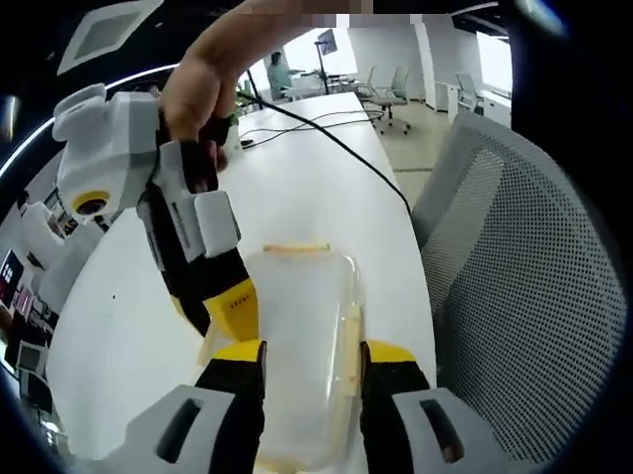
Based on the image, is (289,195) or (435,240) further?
(289,195)

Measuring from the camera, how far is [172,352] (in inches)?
7.76

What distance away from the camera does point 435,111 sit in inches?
133.28

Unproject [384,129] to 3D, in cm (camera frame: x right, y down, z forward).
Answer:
(102.5, -162.4, 276.5)

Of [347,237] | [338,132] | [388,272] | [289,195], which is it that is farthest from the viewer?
[338,132]

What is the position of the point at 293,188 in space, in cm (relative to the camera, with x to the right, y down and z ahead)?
(-4.6, -9.6, 40.8)

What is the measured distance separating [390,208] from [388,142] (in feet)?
8.334

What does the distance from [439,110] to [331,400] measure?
4.978m

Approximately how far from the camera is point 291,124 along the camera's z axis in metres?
0.817

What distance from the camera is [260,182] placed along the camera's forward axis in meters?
0.462

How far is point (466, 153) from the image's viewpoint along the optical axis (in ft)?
0.587

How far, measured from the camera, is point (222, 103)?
122 mm

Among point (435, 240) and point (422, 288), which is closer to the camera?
point (422, 288)

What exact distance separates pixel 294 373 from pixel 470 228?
0.816ft

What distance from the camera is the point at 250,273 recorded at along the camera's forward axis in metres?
0.272

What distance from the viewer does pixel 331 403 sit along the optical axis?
142 millimetres

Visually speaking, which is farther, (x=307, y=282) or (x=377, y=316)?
(x=307, y=282)

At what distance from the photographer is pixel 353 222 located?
0.995 feet

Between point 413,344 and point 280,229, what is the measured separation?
24.6 cm

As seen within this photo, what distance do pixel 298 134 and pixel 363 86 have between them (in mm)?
2816

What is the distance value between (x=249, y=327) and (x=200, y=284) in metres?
0.036

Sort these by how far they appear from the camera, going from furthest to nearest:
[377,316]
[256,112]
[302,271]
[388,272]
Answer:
[256,112], [302,271], [388,272], [377,316]

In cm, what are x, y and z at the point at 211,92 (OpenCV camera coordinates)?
(-6.4, -9.0, 9.6)
